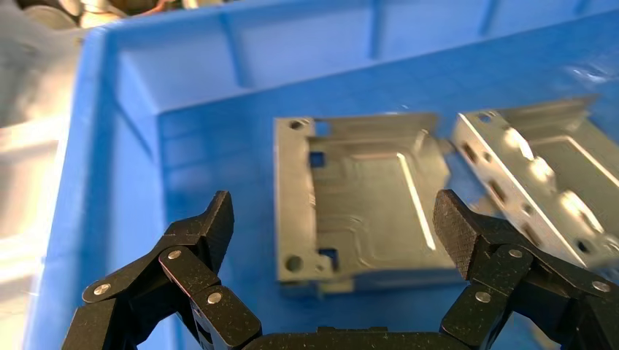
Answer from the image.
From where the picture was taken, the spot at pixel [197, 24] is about 20.0cm away.
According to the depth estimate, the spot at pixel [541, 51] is 27.5cm from the camera.
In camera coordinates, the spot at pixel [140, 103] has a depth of 21.0cm.
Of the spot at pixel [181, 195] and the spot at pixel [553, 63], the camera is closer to the spot at pixel [181, 195].
